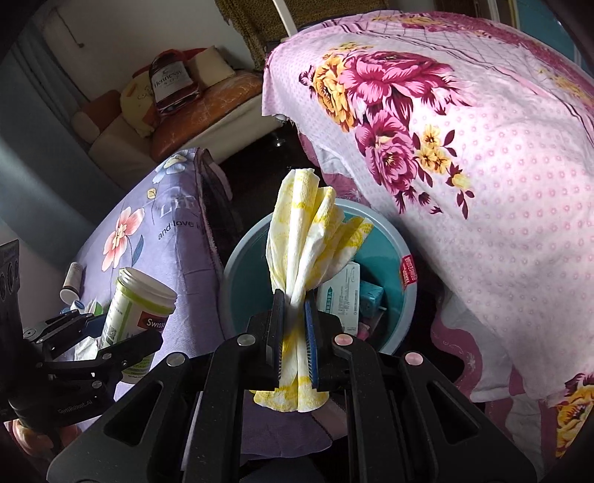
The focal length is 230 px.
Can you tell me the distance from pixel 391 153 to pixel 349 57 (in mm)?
177

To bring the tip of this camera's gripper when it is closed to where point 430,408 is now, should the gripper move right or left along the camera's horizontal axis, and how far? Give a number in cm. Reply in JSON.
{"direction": "right", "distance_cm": 3.8}

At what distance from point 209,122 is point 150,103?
0.510 m

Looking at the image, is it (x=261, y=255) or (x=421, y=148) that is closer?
(x=421, y=148)

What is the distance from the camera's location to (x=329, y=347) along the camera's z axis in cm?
7.9

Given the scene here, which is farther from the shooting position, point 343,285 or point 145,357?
point 343,285

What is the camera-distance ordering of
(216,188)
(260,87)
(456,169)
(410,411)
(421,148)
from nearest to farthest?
1. (410,411)
2. (456,169)
3. (421,148)
4. (216,188)
5. (260,87)

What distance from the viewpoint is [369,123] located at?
26.1 cm

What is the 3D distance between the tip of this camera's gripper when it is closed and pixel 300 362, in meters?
0.037

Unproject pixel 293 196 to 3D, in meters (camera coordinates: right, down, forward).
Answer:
(0.000, -0.024, 0.124)

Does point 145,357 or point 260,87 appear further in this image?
point 260,87

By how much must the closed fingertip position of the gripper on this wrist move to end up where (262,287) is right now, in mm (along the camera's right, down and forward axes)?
(-48, 37, 217)

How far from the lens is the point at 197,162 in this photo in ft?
1.611

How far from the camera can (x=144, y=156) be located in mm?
853

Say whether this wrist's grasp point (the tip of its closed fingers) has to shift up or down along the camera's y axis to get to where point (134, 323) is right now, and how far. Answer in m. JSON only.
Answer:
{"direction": "down", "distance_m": 0.024}

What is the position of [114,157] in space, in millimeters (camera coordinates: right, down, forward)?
(-820, -377, 758)

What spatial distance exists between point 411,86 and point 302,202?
0.664ft

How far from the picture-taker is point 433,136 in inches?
6.93

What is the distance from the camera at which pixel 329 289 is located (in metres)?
0.351

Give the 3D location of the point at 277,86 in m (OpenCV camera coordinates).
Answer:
(-0.040, -0.385, 0.482)

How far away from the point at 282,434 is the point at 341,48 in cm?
54.2

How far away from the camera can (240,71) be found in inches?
42.76

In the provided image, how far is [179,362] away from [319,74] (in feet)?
1.322

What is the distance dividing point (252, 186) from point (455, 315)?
1055mm

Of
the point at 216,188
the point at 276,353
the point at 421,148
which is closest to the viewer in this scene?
the point at 276,353

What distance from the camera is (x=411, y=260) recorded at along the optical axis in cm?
21.3

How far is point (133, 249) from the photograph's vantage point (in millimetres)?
329
